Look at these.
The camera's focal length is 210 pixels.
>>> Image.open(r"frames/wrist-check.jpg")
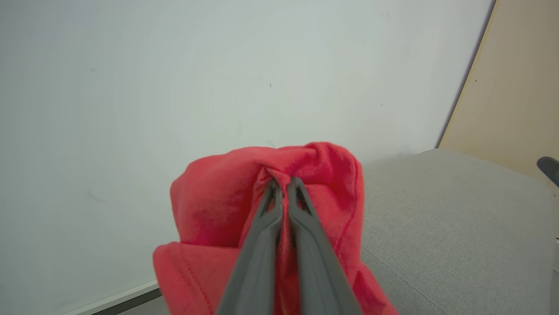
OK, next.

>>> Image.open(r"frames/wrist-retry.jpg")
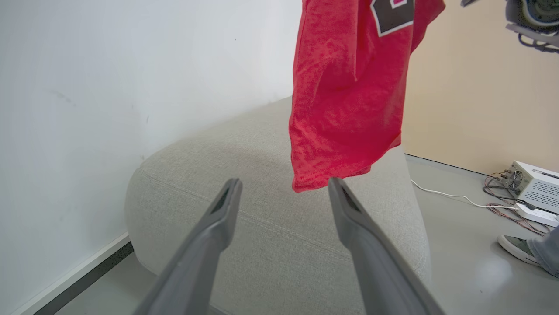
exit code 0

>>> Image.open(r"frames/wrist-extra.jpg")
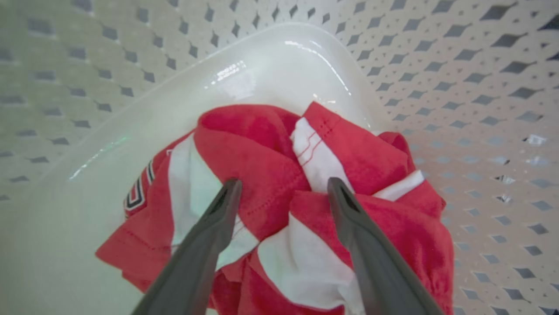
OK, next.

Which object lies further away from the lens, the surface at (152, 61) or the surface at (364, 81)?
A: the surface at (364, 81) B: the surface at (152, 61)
A: the surface at (364, 81)
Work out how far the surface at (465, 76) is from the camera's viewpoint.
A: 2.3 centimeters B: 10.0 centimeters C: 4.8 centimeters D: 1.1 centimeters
B: 10.0 centimeters
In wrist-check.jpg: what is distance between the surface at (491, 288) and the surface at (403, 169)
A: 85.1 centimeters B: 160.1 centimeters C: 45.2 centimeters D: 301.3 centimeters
C: 45.2 centimeters
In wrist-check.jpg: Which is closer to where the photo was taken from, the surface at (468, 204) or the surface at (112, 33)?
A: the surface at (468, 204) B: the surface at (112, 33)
B: the surface at (112, 33)
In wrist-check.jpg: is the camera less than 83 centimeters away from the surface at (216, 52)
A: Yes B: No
A: Yes
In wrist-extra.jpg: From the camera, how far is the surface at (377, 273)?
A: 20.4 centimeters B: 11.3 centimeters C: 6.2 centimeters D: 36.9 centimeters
C: 6.2 centimeters
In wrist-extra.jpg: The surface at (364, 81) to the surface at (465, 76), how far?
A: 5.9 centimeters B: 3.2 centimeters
A: 5.9 centimeters
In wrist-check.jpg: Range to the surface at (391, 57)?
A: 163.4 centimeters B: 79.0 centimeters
B: 79.0 centimeters
